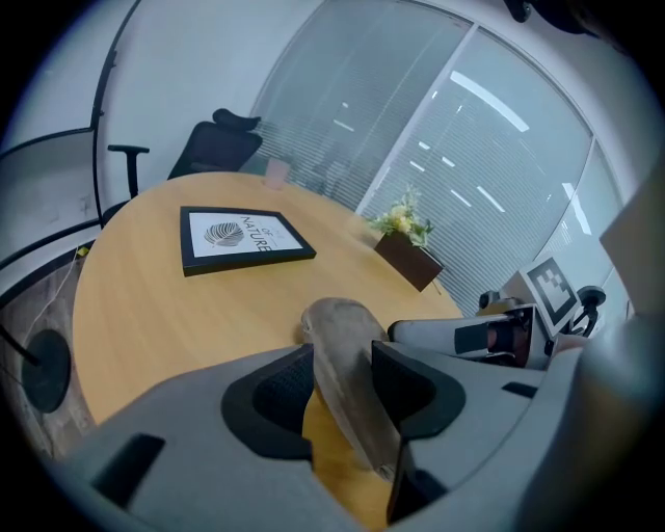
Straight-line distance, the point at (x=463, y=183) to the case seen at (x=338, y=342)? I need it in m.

about 0.944 m

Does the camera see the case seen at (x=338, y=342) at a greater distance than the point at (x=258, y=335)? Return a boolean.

false

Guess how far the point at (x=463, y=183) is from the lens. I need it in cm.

about 61.1 cm

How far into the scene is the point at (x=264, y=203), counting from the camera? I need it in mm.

about 368 mm

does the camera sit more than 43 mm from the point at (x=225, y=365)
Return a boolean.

true

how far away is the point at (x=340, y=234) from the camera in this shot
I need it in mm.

about 448 mm

